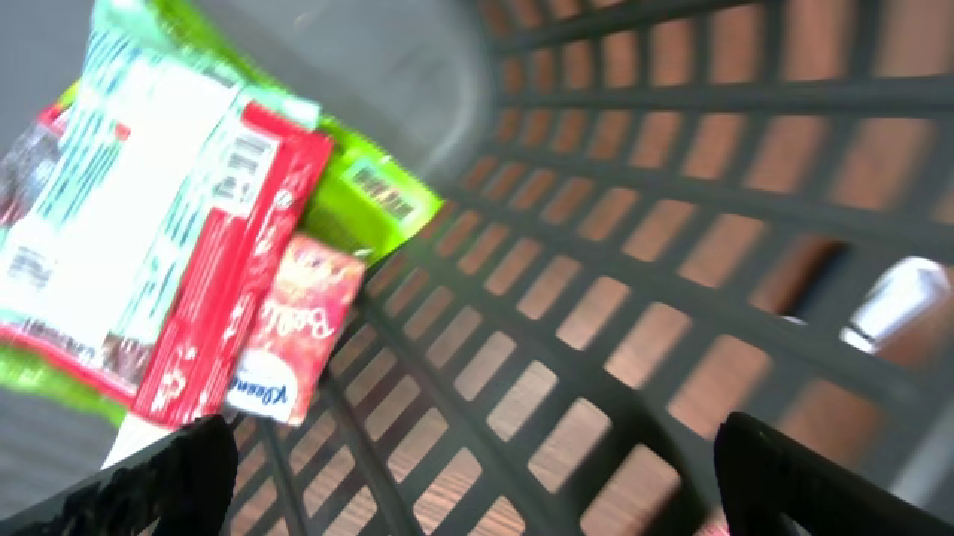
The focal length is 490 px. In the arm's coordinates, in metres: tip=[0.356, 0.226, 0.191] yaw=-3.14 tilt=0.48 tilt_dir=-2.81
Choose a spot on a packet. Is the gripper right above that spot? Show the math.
Packet: pixel (316, 285)
Spot straight below the gripper: (348, 273)
Error right in the picture ≈ -0.012 m
Error up in the picture ≈ -0.004 m
Picture right, in the arm's axes = (cos(yaw), sin(yaw)) = (cos(-3.14), sin(-3.14)) = (-1.000, -0.002)
Picture up, in the arm's axes = (-sin(yaw), cos(yaw)) = (0.002, -1.000)
Move = error right × picture right + error up × picture up = -0.012 × (-1.000, -0.002) + (-0.004) × (0.002, -1.000) = (0.012, 0.004) m
Goal = tip + move = (0.356, 0.226) + (0.012, 0.004) = (0.368, 0.230) m
Length of the move = √(0.012² + 0.004²) = 0.013 m
Lined up (within 0.02 m)? 0.013 < 0.02, so yes
